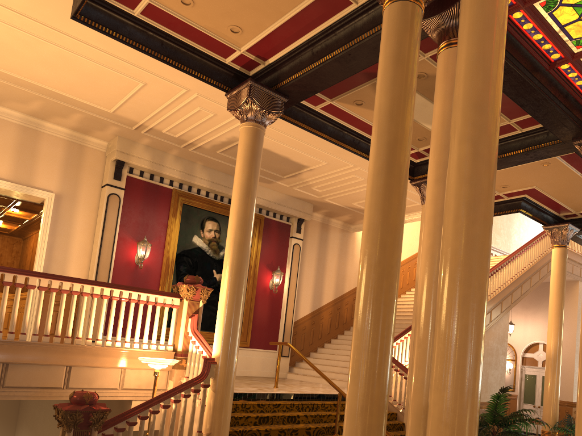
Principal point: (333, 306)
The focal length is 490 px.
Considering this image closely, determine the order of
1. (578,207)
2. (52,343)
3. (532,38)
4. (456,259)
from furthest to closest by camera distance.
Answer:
(578,207) → (52,343) → (532,38) → (456,259)

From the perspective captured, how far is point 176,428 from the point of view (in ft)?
24.4

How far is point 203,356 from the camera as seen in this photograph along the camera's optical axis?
7109 mm

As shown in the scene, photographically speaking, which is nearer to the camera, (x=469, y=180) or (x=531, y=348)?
(x=469, y=180)

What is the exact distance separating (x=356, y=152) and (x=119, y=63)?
4047 mm

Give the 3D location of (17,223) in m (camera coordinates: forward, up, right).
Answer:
(12.12, 2.03, -7.68)

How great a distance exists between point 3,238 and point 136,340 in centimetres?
950

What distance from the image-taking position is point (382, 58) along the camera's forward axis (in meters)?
4.27

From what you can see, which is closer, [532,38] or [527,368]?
[532,38]

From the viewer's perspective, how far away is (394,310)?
4.06 m

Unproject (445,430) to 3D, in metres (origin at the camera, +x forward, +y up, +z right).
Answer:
(3.30, -0.83, 0.79)

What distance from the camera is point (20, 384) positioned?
620cm

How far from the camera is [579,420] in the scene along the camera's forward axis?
7182 millimetres

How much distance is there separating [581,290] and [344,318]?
30.5 feet

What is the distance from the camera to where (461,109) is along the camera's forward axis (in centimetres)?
357

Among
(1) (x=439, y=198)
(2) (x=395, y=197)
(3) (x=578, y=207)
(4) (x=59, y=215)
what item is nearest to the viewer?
(2) (x=395, y=197)

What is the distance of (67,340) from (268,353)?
268 inches

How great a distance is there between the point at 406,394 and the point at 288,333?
15.5 feet

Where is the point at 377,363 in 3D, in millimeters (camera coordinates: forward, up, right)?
(3935, -460, 382)

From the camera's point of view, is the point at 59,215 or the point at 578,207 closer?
the point at 59,215

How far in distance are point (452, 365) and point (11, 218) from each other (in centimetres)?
1215

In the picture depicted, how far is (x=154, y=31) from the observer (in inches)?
248

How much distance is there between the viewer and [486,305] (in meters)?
3.44
